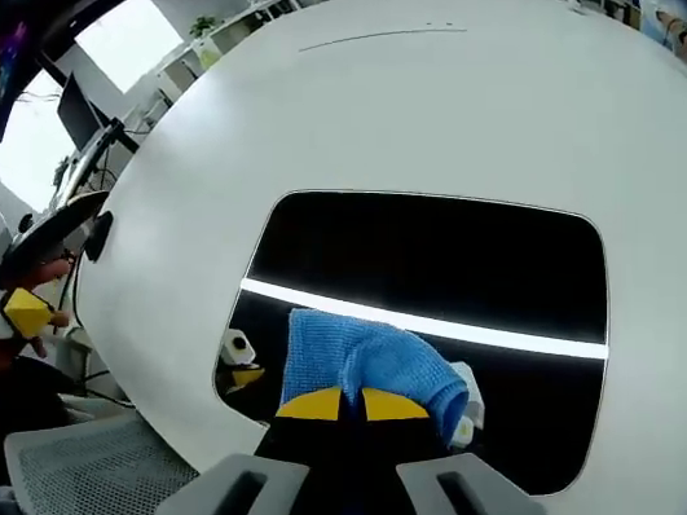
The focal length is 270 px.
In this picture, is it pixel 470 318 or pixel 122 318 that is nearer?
pixel 470 318

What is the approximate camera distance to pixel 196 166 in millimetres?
308

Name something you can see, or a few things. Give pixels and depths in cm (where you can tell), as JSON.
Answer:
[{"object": "mirror", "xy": [452, 258]}, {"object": "cloth", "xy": [377, 362], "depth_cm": 10.8}, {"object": "grey mesh chair", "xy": [89, 484]}]

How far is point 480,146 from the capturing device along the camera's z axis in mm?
172

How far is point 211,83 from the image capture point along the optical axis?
521mm

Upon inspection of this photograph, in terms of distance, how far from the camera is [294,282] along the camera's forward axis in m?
0.170

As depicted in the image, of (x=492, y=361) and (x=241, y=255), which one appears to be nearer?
(x=492, y=361)

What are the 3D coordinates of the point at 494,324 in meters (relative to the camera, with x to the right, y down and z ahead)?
(0.077, 0.033, 0.119)

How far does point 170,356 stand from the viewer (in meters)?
0.186

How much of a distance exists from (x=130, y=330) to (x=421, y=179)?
0.319m

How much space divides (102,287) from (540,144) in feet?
1.820

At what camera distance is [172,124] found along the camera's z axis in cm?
48.0

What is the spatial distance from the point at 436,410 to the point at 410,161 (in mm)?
162

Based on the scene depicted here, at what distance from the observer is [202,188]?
0.273m

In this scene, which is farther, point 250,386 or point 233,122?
point 233,122

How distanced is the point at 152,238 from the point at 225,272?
16.5cm

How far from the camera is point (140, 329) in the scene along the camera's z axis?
216 millimetres

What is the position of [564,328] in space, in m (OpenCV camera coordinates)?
(0.115, 0.035, 0.103)
